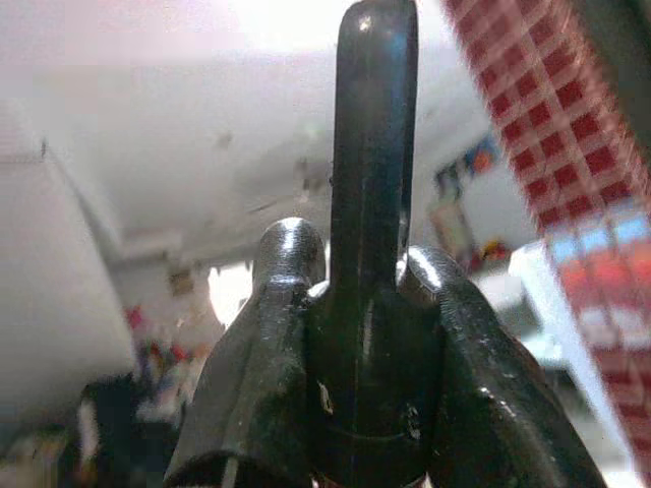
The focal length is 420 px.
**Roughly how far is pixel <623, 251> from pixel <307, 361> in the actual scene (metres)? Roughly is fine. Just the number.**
0.62

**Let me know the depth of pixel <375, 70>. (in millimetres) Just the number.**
62

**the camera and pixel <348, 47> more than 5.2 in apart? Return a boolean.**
false

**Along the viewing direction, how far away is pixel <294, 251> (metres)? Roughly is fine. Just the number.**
0.09

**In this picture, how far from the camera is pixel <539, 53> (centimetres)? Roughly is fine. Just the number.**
58

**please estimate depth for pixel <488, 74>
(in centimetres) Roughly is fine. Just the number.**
67

